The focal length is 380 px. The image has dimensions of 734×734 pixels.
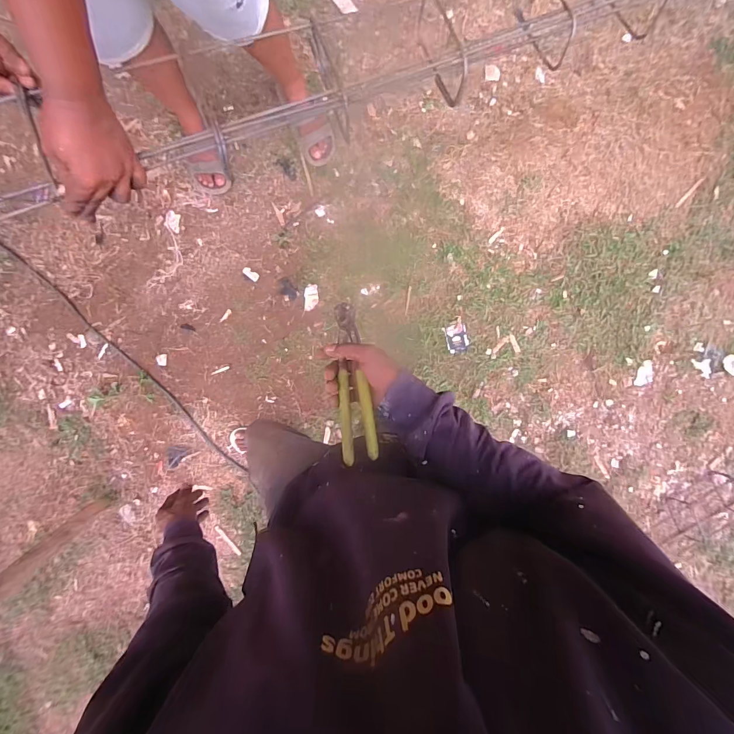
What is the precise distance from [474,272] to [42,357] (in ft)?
5.11

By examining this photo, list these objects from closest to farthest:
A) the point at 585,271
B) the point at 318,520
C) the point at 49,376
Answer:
the point at 318,520
the point at 49,376
the point at 585,271

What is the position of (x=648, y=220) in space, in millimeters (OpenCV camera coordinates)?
(1070, -556, 1424)

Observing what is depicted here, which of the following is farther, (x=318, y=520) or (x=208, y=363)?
(x=208, y=363)

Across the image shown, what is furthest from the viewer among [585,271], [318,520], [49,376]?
[585,271]

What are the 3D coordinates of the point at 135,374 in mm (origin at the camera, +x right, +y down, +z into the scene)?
(-798, 27, 1292)

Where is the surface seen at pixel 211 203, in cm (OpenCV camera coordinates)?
(-53.8, -56.6, 129.5)

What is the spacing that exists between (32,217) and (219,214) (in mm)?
604

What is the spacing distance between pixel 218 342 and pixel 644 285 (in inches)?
63.96

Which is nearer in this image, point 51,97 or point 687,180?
point 51,97

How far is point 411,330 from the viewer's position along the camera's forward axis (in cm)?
139.3

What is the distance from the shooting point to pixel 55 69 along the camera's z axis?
0.40 metres

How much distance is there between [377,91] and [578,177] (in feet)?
2.58

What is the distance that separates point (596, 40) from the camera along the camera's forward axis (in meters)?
1.36

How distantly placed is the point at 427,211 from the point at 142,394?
118.9 centimetres

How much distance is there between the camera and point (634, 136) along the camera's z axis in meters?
1.36

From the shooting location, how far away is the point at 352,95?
4.290ft

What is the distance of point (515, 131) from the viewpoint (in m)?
1.35

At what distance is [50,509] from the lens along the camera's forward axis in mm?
1366

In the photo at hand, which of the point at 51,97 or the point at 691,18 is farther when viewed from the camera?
the point at 691,18

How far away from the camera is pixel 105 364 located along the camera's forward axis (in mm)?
1291

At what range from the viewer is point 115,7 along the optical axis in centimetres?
80.5

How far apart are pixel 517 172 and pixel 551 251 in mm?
311
